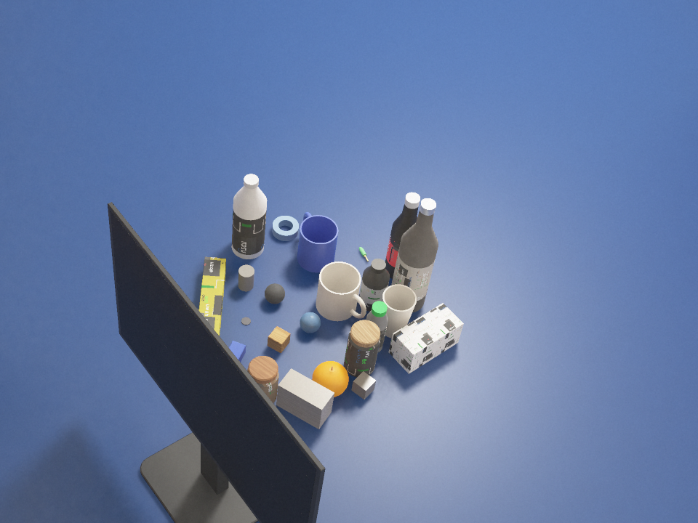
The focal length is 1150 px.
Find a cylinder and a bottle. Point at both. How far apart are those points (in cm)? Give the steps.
Cylinder: at (246, 277), depth ≈ 238.0 cm
Bottle: at (249, 219), depth ≈ 237.1 cm
Difference across the image ≈ 12.0 cm
Depth difference = 238.0 - 237.1 = 0.9 cm
Distance = √(difference across the image² + depth difference²) = √(12.0² + 0.9²) = 12.0 cm
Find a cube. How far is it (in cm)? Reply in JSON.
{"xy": [363, 385], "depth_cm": 225.8}
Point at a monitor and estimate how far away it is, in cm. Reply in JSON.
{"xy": [208, 406], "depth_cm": 188.2}
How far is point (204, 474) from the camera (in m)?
2.110
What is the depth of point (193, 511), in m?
2.076
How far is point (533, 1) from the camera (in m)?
3.143
